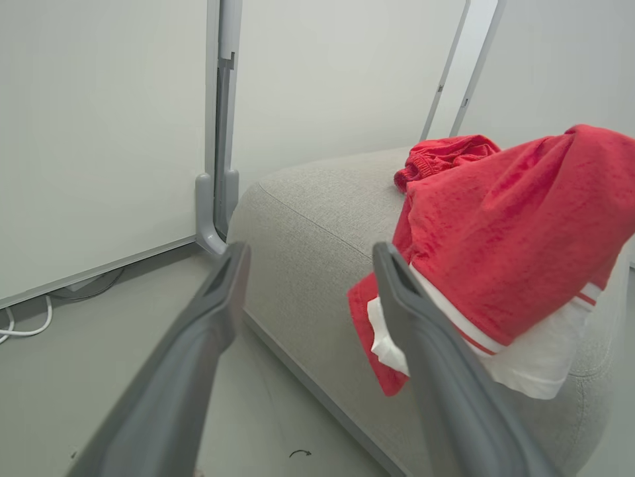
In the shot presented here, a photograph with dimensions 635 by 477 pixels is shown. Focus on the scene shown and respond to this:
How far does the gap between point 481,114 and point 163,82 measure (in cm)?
124.2

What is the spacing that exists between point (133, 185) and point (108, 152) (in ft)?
0.27

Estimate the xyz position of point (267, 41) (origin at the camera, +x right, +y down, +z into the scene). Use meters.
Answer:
(-0.110, -0.436, 0.696)

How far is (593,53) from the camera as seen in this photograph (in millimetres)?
977

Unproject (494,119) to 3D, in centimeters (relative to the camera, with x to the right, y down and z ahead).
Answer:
(72.1, -48.5, 128.1)

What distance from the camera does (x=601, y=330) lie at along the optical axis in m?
0.33

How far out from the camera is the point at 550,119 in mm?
1123

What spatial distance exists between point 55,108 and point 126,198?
0.20 metres

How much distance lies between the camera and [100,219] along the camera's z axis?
62.0cm

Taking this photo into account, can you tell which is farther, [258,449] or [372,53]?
[372,53]

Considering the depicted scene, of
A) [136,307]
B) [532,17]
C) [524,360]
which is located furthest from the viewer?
[532,17]

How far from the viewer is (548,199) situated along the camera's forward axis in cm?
19.9

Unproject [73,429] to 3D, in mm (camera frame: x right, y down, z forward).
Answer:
(-364, 285, 476)

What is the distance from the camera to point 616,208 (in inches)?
6.95

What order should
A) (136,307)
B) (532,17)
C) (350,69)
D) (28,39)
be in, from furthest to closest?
(532,17), (350,69), (136,307), (28,39)

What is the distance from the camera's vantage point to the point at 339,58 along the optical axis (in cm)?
87.6

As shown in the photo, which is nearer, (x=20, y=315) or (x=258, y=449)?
(x=258, y=449)

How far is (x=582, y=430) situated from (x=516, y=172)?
25.5 cm

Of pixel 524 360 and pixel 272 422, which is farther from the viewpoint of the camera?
pixel 272 422

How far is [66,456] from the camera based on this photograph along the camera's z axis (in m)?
0.45

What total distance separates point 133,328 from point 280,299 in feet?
1.19

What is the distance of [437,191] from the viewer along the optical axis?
10.42 inches

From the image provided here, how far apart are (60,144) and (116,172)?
0.331 ft
